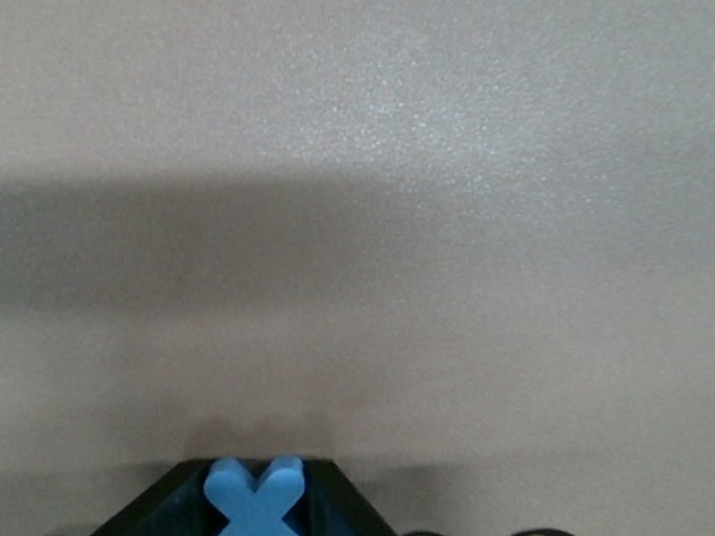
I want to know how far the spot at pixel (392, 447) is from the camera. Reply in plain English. Roughly 15.1 centimeters from the viewpoint.
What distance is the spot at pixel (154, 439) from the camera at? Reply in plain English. It's 14.4 centimeters away.
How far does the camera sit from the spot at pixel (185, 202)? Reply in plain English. Its depth is about 13.9 centimeters.
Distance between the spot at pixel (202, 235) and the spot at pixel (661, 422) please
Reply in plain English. 11.2 centimeters
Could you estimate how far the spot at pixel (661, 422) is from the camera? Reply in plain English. 15.7 centimeters from the camera.
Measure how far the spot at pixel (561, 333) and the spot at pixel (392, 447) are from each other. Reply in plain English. Best guess: 4.6 centimeters.
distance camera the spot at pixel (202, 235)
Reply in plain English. Somewhere near 14.0 centimeters.
